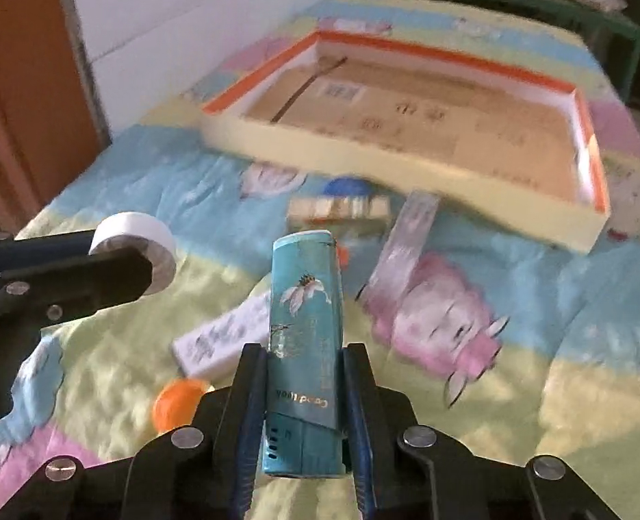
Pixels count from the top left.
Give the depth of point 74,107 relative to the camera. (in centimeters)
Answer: 29.1 cm or so.
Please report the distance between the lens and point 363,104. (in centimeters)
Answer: About 35.5 cm from the camera.
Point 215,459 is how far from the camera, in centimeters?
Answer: Looks like 7.6 cm.
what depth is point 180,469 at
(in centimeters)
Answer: Roughly 7.1 cm from the viewpoint.
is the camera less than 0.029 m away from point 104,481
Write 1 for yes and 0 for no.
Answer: 0
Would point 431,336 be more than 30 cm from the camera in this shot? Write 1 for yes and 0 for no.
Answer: 0
